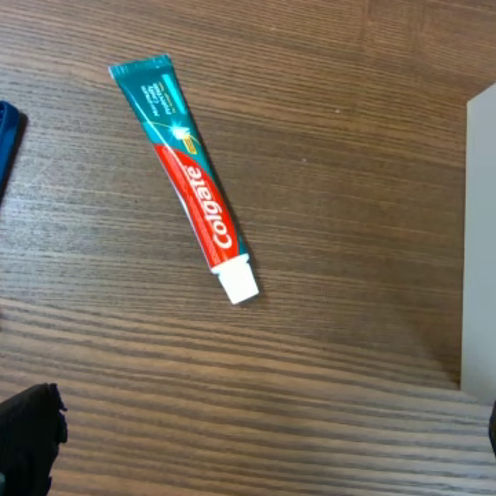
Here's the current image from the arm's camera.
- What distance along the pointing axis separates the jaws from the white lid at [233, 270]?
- Close to 5.4 in.
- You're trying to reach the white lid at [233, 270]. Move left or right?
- Left for the white lid at [233, 270].
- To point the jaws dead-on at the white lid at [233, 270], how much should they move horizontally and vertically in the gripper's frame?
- The gripper should go 0.9 in left and 1.6 in down.
